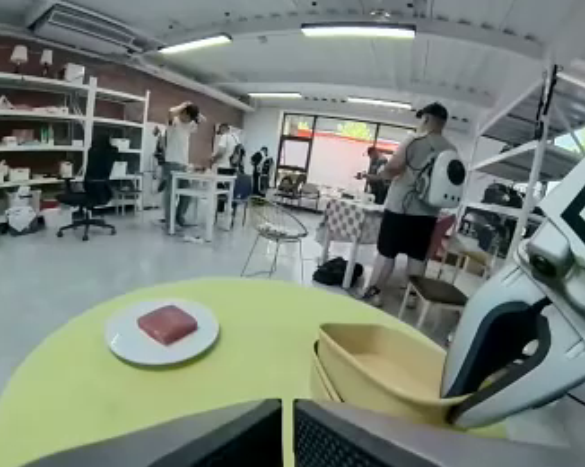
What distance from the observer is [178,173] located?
3047 millimetres

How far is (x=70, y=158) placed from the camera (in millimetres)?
3223

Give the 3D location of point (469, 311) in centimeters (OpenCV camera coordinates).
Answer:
(12.1, 5.0, 15.9)

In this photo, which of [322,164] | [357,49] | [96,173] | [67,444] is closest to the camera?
[67,444]

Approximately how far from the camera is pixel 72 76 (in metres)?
2.733

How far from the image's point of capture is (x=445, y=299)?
1.463 m

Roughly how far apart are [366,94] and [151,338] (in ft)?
18.290

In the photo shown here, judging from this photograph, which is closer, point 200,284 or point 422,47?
point 200,284

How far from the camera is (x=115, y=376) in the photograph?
24.1 cm

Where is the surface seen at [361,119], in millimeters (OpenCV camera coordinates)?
(1336, -2248, 5080)

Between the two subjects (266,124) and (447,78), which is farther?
(266,124)

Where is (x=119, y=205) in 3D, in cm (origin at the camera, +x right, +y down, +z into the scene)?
(-274.2, -49.7, 389.0)

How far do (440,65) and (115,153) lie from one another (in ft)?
14.673

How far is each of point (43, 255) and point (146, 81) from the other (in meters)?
3.660

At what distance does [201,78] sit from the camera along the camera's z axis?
5.208 m

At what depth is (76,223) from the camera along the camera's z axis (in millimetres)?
2737

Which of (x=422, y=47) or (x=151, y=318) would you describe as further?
(x=422, y=47)

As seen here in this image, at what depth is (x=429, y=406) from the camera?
0.434 feet

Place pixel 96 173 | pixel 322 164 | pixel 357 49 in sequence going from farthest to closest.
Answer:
pixel 322 164, pixel 357 49, pixel 96 173

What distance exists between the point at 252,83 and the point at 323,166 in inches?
85.02

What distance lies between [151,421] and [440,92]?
5.299 meters

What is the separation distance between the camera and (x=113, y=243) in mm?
2612

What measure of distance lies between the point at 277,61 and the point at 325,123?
1495 mm
